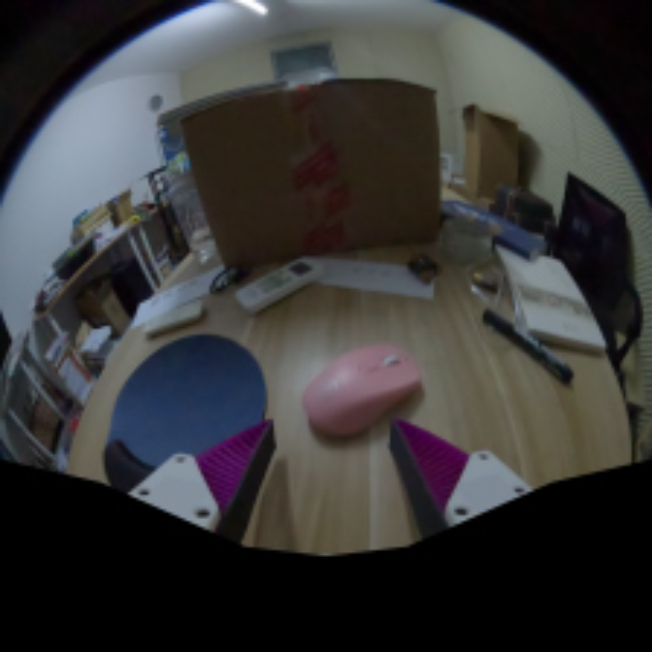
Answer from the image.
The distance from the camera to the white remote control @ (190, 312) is 349 millimeters.
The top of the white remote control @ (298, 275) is 21 millimeters above the work surface.
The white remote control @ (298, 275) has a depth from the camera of 370 millimeters.
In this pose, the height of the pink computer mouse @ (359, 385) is 33 millimeters.
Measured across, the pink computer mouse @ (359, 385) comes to 60 millimeters.
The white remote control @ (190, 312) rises 16 millimeters from the work surface.
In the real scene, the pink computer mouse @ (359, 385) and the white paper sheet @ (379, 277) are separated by 213 millimeters, point to point.
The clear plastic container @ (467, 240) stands 51 millimeters high.
